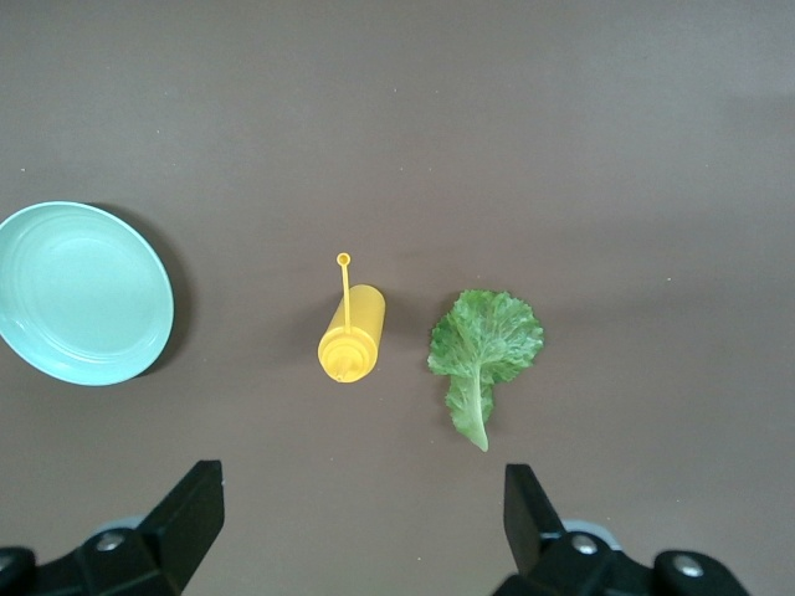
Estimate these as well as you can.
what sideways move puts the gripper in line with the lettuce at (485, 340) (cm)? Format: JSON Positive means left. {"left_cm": -10.3}
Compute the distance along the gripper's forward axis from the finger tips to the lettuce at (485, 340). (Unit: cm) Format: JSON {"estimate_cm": 34.2}
